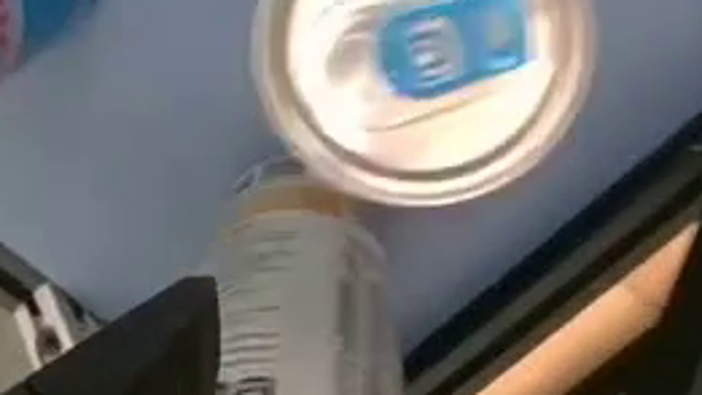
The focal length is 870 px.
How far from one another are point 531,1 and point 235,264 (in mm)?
119

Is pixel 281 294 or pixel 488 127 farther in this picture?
pixel 281 294

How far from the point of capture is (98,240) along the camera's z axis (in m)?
0.297

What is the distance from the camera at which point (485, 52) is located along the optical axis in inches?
5.45

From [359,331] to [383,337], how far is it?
0.013 m

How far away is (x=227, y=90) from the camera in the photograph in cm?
27.5

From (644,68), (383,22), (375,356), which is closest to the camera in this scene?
(383,22)

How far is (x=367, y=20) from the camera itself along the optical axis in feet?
0.451

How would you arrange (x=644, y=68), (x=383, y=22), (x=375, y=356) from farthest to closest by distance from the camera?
1. (x=644, y=68)
2. (x=375, y=356)
3. (x=383, y=22)

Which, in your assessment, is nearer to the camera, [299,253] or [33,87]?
[299,253]

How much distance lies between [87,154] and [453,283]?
128mm

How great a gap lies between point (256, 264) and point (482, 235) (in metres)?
0.098

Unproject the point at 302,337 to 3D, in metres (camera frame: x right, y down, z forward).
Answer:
(-0.010, 0.030, 0.193)

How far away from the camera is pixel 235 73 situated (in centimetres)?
27.3

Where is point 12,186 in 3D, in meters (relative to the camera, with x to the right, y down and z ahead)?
(-0.109, -0.004, 0.289)

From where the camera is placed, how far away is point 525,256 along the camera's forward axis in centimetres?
29.6

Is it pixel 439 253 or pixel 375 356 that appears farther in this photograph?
pixel 439 253

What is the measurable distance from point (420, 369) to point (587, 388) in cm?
6.3

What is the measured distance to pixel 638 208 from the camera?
0.278m

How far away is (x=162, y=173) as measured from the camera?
0.287 metres

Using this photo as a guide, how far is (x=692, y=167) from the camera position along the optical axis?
10.74 inches

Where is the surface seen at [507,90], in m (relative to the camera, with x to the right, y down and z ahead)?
(0.025, -0.017, 0.141)
